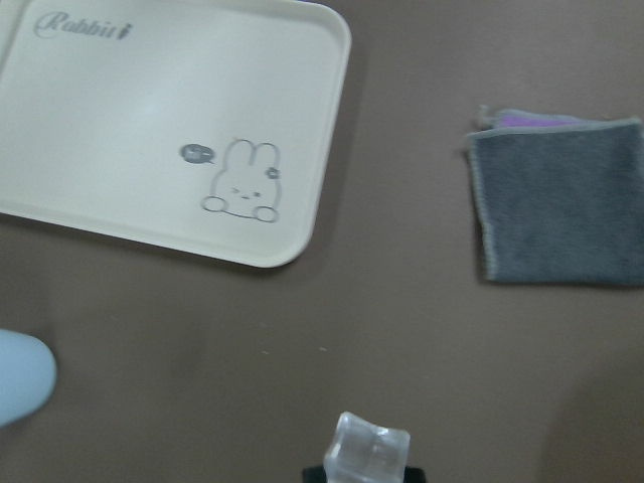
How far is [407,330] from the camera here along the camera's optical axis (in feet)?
1.094

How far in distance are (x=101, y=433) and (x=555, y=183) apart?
0.374m

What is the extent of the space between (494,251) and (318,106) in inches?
6.90

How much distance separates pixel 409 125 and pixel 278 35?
0.134 meters

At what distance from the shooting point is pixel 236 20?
1.291ft

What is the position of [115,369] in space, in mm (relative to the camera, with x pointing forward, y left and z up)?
(340, 152, -95)

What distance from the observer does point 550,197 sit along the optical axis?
1.107ft

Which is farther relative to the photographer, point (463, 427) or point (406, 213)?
point (406, 213)

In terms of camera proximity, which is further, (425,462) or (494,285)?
(494,285)

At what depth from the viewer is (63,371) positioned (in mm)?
342

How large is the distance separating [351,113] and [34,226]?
10.51 inches

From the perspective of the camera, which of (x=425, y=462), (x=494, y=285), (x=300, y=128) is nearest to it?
(x=425, y=462)

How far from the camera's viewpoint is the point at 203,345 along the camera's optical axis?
340 mm

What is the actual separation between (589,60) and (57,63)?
1.439 ft

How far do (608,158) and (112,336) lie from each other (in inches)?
15.29

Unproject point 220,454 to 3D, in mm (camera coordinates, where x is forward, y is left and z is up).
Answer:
(323, 71, -149)

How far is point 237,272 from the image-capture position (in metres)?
0.350

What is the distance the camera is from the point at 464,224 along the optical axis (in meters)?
0.347

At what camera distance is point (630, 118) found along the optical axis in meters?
0.344

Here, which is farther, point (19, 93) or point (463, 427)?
point (19, 93)

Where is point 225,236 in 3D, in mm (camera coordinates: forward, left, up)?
(355, 74, 2)

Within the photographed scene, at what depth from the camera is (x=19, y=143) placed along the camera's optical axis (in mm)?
383

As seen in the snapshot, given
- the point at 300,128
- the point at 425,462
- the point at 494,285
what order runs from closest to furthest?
the point at 425,462 → the point at 494,285 → the point at 300,128
